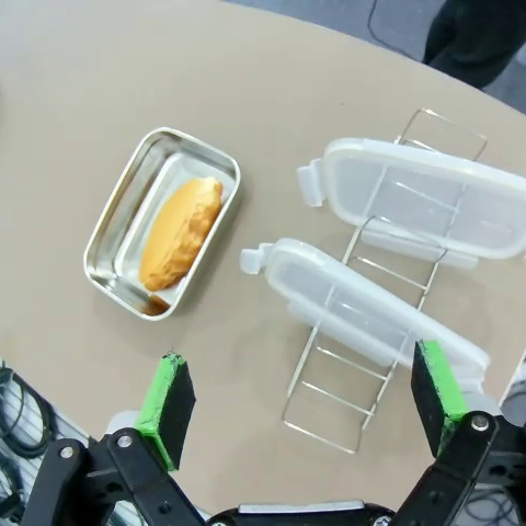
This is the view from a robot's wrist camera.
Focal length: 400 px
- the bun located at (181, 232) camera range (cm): 40.0
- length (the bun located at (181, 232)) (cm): 14.2
